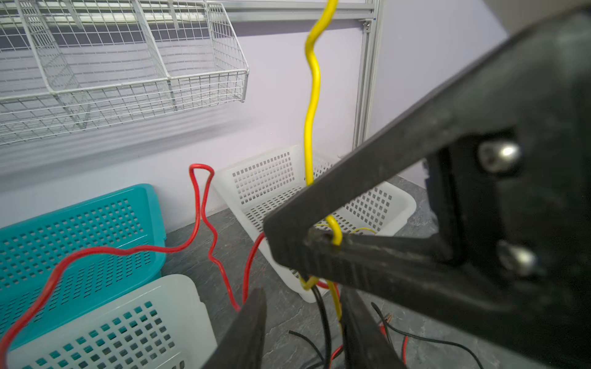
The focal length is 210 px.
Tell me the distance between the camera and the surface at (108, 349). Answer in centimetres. 24.3 cm
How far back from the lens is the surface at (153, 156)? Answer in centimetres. 43.6 cm
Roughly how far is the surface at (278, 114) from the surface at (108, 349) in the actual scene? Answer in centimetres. 50.3 cm
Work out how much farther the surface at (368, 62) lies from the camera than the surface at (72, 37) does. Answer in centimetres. 31.7 cm
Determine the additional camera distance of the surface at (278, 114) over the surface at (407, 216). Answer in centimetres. 23.5 cm
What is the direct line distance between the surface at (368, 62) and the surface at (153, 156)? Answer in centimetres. 61.7 cm
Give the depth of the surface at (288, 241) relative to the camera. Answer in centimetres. 6.6 cm
